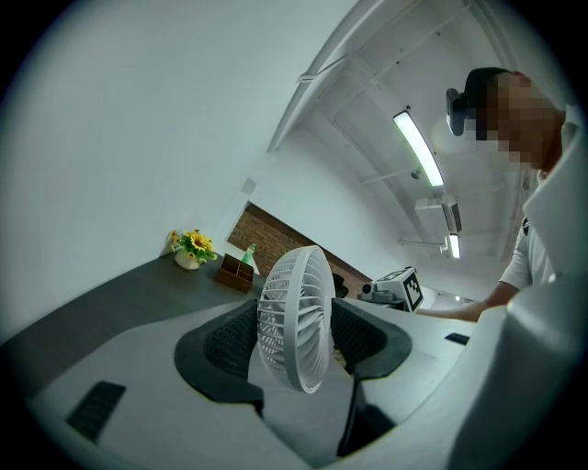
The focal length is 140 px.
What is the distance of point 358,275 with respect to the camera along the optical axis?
2979 mm

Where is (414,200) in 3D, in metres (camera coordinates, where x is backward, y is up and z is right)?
(-2.388, 0.720, 2.608)

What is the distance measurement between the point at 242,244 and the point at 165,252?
61.97 inches

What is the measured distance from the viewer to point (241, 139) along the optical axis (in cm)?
65.4

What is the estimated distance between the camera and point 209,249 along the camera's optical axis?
61.4 cm

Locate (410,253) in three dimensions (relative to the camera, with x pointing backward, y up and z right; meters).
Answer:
(-3.783, -0.651, 3.859)

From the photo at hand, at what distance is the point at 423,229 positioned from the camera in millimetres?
2839

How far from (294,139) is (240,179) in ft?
4.720

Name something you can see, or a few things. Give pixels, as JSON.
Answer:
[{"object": "fan", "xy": [295, 316]}]

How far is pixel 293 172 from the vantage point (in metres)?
2.190

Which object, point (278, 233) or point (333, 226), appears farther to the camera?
point (333, 226)

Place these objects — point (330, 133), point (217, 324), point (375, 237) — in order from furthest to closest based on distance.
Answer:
point (375, 237) > point (330, 133) > point (217, 324)

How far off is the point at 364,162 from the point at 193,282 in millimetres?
2948

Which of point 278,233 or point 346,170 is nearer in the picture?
point 278,233

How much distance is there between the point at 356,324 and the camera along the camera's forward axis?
6.3 centimetres

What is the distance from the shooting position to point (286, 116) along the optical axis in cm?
110.2

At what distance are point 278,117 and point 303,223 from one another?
159.8 cm

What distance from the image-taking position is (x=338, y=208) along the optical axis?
256.2cm
